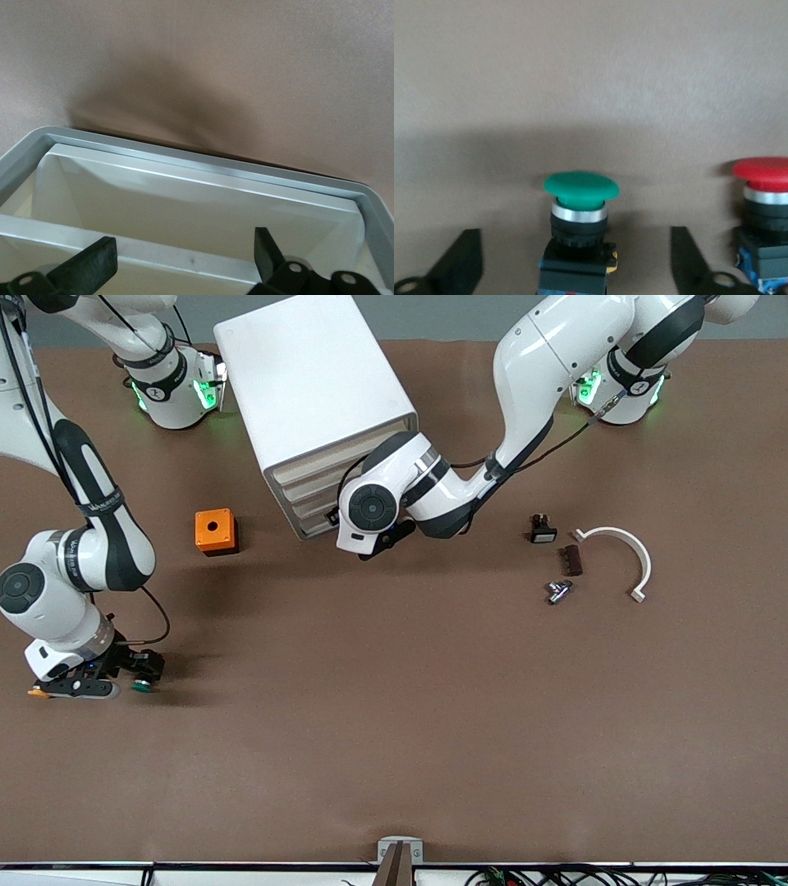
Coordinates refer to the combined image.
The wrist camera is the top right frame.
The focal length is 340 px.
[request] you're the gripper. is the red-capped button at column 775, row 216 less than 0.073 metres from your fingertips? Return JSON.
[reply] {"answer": false}
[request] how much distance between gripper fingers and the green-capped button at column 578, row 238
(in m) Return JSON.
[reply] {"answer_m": 0.002}
